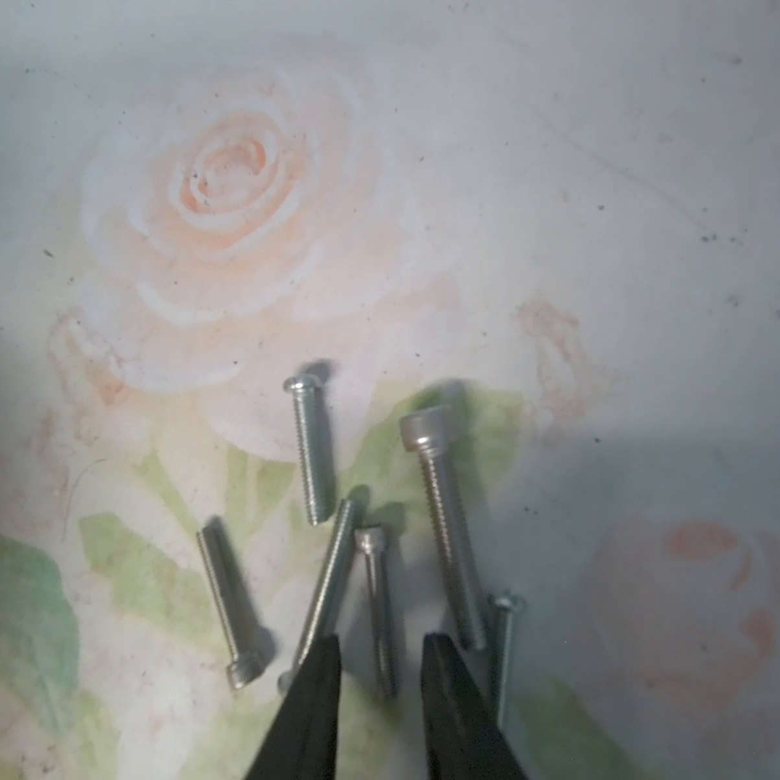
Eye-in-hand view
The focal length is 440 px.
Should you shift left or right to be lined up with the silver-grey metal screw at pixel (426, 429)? right
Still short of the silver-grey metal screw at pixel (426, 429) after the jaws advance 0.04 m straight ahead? no
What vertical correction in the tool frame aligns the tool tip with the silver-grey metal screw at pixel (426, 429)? up: 0.038 m
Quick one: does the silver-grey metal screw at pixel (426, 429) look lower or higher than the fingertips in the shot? higher
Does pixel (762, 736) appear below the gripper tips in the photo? yes
